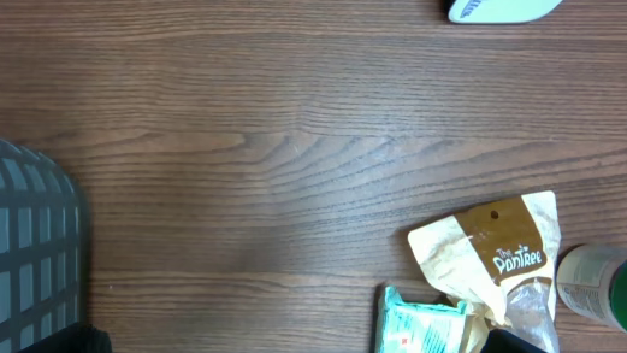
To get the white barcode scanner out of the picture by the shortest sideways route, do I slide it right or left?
right

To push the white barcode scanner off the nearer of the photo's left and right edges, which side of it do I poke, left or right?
left

